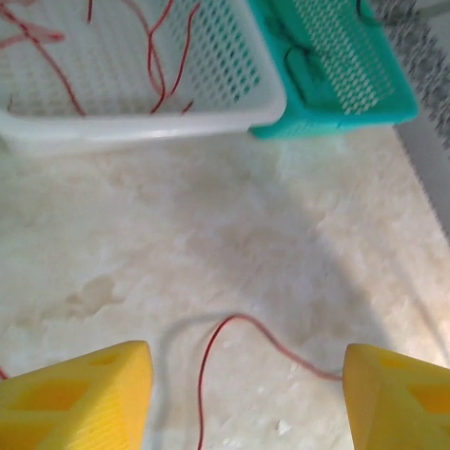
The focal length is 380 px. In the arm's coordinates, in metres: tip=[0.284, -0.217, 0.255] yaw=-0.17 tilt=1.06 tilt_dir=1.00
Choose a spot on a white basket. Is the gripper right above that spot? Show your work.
White basket: at (230, 79)
Where the gripper would land: (60, 396)
Offset right in the picture ~ 0.083 m
Offset up in the picture ~ 0.293 m
Picture right, in the arm's axes = (cos(yaw), sin(yaw)) = (cos(-0.17), sin(-0.17)) = (0.986, -0.169)
Picture up, in the arm's axes = (-sin(yaw), cos(yaw)) = (0.169, 0.986)
Move = offset right * picture right + offset up * picture up = 0.083 * (0.986, -0.169) + 0.293 * (0.169, 0.986) = (0.131, 0.275) m
Target = tip + move = (0.284, -0.217) + (0.131, 0.275) = (0.415, 0.058) m
Distance to move = sqrt(0.131**2 + 0.275**2) = 0.305 m
Lined up (within 0.02 m)? 0.305 >= 0.02, so no
